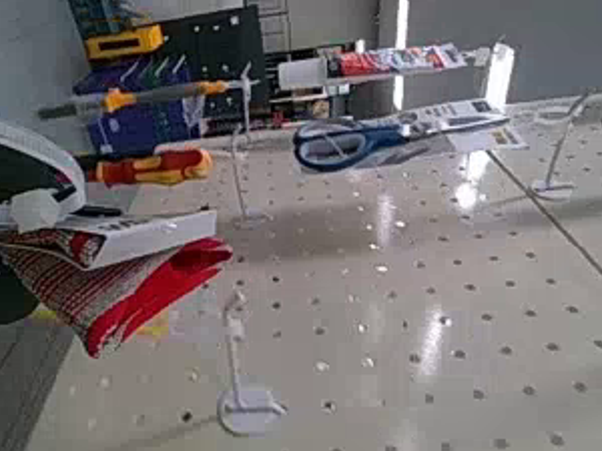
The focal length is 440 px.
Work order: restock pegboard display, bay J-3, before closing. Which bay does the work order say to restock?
Bay J-3
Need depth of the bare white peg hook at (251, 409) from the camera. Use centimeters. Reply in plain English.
About 25.6 centimeters.
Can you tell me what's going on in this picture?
A sideways view of a white pegboard display where scissors, a red-and-yellow-handled tool, a red and white woven item and other packaged goods hang from hooks, some of which are empty.
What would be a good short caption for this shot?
Tools hanging on a pegboard display
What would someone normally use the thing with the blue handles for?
Cutting things like paper
